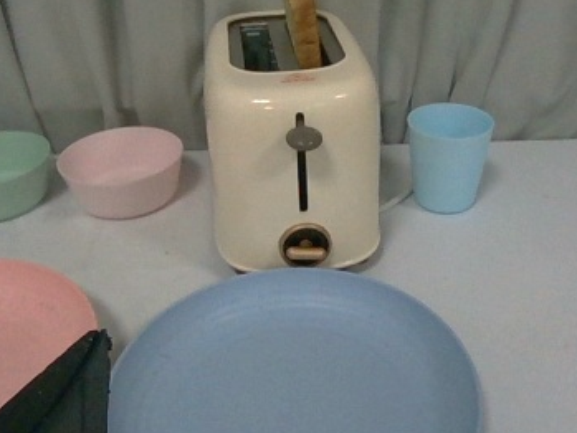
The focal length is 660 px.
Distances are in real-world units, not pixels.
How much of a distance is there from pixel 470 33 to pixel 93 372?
0.623 m

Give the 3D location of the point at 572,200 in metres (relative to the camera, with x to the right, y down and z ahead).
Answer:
(0.272, -0.015, 0.625)

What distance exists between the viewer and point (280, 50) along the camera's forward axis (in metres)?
0.537

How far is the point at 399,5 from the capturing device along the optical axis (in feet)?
2.065

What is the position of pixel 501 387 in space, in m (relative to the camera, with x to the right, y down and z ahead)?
(0.141, 0.113, 0.436)

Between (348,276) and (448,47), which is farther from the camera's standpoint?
(448,47)

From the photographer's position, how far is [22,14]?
25.03 inches

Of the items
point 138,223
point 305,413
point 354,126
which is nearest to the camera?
point 305,413

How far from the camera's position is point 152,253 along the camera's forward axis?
1.907 ft

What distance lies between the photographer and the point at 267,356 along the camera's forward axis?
1.516ft

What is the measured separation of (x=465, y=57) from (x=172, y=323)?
0.403 meters

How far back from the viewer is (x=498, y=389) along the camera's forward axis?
435 millimetres

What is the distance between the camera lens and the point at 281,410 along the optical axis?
42.2 cm

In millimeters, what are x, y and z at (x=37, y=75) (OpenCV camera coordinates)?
(-259, -146, 676)

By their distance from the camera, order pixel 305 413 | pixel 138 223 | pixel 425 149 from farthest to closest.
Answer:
pixel 138 223 → pixel 425 149 → pixel 305 413

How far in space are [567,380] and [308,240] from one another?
0.669 ft

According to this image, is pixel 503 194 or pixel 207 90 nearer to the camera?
pixel 207 90

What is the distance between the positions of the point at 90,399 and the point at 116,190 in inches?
20.91

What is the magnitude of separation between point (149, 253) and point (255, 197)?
143 millimetres

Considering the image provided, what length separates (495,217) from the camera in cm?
60.6

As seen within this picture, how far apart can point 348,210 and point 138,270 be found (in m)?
0.191

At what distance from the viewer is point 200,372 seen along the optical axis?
449 millimetres

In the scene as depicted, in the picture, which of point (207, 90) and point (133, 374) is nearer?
point (133, 374)
